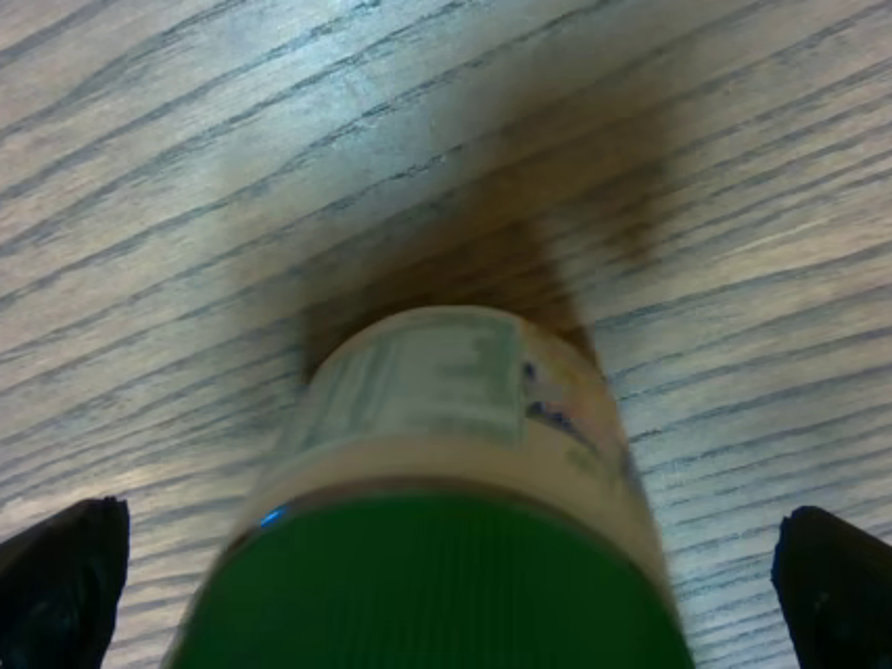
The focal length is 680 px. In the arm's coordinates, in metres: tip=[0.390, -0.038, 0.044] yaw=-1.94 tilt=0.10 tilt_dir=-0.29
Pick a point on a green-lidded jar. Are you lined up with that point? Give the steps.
Green-lidded jar: pixel (446, 544)
Where the gripper would land: (458, 381)
Offset right in the picture ≈ 0.000 m
Offset up in the picture ≈ 0.015 m (measured in the arm's xy plane; from this camera angle, the point appears below the landing spot)
Picture right, in the arm's axes = (cos(yaw), sin(yaw)) = (cos(-1.94), sin(-1.94)) = (-0.361, -0.933)
Picture up, in the arm's axes = (-sin(yaw), cos(yaw)) = (0.933, -0.361)
Move = offset right × picture right + offset up × picture up = 0.000 × (-0.361, -0.933) + 0.015 × (0.933, -0.361) = (0.014, -0.005) m
Goal = tip + move = (0.390, -0.038) + (0.014, -0.005) = (0.404, -0.043) m
Distance to move = √(0.014² + (-0.005)²) = 0.015 m
Lined up (within 0.02 m)? 0.015 < 0.02, so yes
